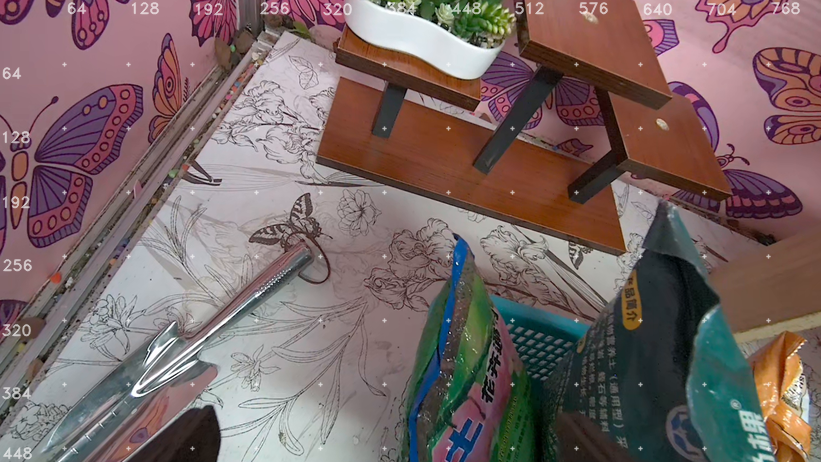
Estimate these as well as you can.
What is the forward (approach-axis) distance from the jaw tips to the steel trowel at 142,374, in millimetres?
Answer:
151 mm
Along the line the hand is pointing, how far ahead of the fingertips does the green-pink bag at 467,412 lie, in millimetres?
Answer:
71 mm
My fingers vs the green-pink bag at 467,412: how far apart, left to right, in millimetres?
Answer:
44 mm right
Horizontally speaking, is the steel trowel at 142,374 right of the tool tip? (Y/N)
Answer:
N
